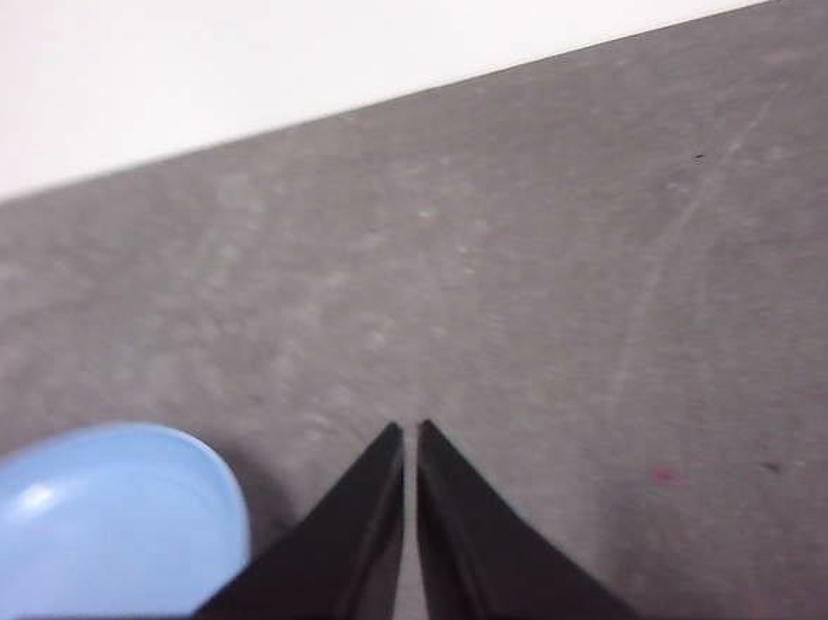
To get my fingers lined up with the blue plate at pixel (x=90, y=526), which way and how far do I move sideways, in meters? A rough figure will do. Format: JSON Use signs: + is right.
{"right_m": -0.14}
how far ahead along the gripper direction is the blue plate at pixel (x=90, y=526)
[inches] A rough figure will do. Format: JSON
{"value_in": 5}
